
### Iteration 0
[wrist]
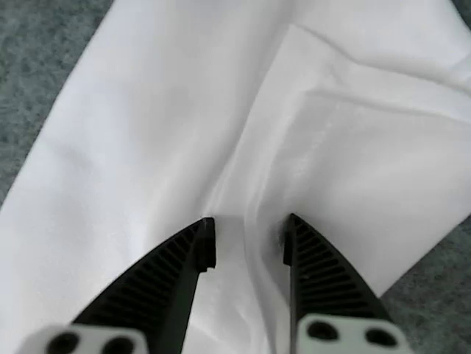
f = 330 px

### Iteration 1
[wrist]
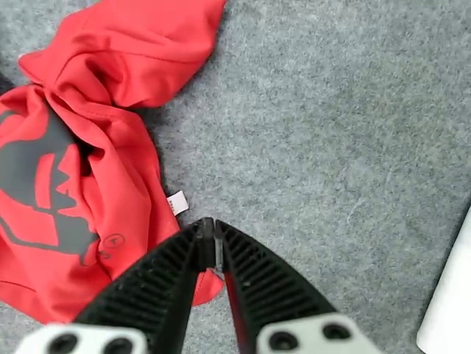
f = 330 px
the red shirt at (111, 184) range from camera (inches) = 7.1
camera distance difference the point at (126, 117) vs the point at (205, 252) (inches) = 2.8
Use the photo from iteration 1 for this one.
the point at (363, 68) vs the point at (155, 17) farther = point at (363, 68)
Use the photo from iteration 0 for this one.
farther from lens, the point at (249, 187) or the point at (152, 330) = point at (249, 187)
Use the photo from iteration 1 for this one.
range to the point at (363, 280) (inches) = 9.6
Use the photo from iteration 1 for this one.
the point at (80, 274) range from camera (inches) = 7.4
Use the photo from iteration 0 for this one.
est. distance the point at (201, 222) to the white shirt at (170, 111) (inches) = 1.8
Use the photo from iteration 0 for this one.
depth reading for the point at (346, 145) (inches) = 4.7
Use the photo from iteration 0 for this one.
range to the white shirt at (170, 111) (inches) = 5.2
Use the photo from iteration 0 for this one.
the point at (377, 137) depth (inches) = 4.7
